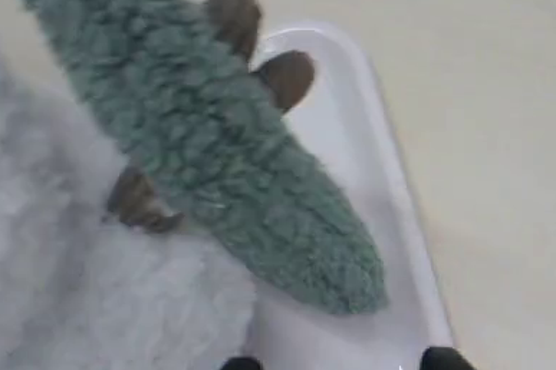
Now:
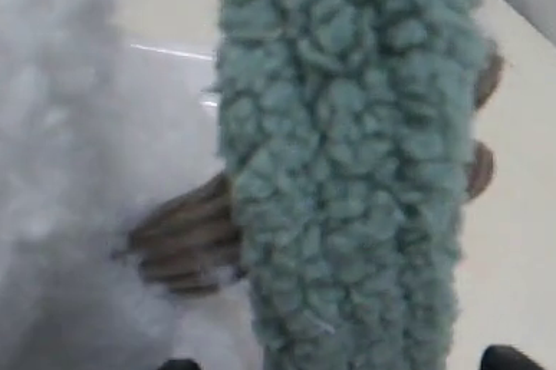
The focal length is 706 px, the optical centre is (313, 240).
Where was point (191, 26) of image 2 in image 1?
hidden
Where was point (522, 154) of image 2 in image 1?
[448, 28]
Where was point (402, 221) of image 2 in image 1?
[221, 125]
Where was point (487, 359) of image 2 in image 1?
on the gripper
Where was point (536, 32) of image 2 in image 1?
out of view
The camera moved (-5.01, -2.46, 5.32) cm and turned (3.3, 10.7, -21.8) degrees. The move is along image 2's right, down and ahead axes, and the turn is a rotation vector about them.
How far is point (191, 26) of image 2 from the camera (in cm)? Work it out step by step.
In image 1: hidden, so can't triangulate
Depth by eye ~ 27.1 cm
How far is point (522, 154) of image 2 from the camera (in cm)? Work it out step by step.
In image 1: (448, 28)
Lens distortion: small
Corrected for the turn = (448, 28) rotated by (-3.3, -10.7, 21.8) degrees = (375, 114)
Shift in x = 375 - 522 = -147 px
Pixels from centre = 375 - 313 = 62 px
Depth = (focal length * move right - pixels from centre * move ahead) / shift = (706 * (-5.01) - 62 * 5.32) / (-147) = (-3537.06 - 329.84) / (-147) = -3866.9 / (-147) = 26.3 cm
